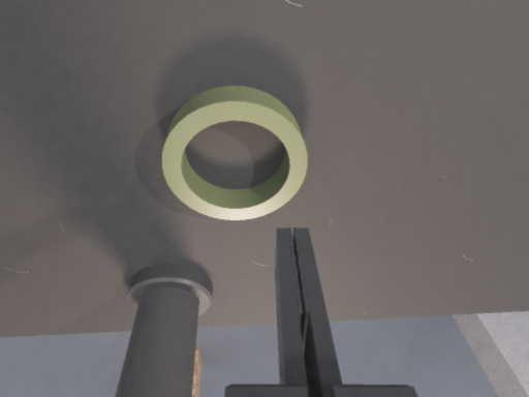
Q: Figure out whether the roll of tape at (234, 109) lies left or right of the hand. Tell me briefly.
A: The answer is left.
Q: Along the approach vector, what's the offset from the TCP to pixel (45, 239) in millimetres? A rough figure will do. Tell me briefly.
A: Still 135 millimetres.
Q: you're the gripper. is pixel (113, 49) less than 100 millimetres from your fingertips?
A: No.
